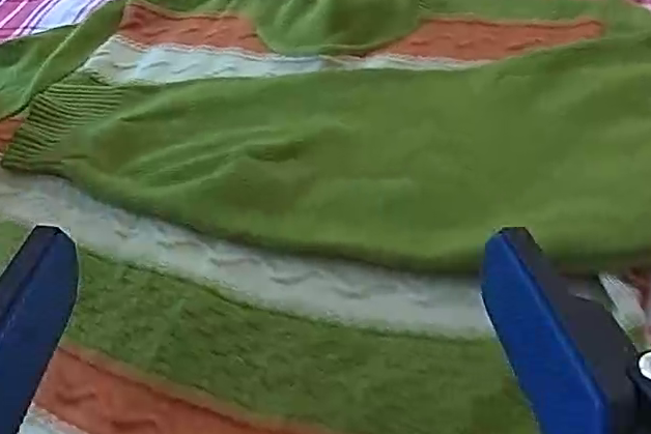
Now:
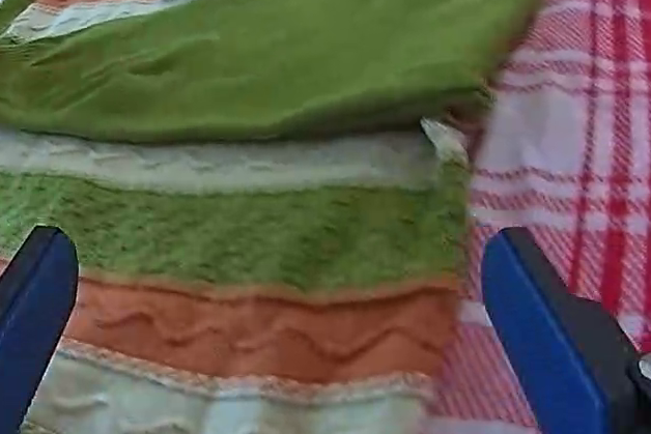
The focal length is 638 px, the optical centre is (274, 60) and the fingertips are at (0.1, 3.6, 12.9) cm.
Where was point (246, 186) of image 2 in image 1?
[406, 325]
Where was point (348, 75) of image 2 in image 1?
[514, 198]
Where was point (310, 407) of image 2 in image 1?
out of view
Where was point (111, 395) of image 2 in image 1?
out of view
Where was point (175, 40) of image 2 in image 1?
[297, 121]
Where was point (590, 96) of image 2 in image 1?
out of view
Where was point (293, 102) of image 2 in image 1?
[451, 223]
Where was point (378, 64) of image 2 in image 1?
[551, 198]
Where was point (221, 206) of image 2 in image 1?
[379, 347]
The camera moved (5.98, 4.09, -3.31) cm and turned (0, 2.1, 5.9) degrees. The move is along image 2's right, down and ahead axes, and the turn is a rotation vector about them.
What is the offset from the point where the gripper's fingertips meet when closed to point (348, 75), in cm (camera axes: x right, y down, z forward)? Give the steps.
Same point in image 1: (514, 198)
Lens distortion: too large to triangulate
Depth by eye ≈ 26.6 cm
Right of the camera = (x - centre x) * depth / focal length = (348 - 274) * 26.6 / 638 = 3.1 cm
Down from the camera = (y - centre y) * depth / focal length = (75 - 60) * 26.6 / 638 = 0.6 cm
Offset = (right, down, depth) - fingertips = (3.1, 0.6, 26.6) - (0.1, 3.6, 12.9) = (3.0, -3.0, 13.7) cm
Between the fingers? no
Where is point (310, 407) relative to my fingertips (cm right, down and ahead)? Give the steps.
Same point in image 1: out of view, so can't triangulate
Depth by eye ≈ 15.9 cm
Right of the camera ≈ 1.0 cm
Down from the camera ≈ 9.7 cm
Offset = (right, down, depth) - fingertips = (1.0, 9.7, 15.9) - (0.1, 3.6, 12.9) = (0.9, 6.1, 3.0) cm
Between the fingers? no
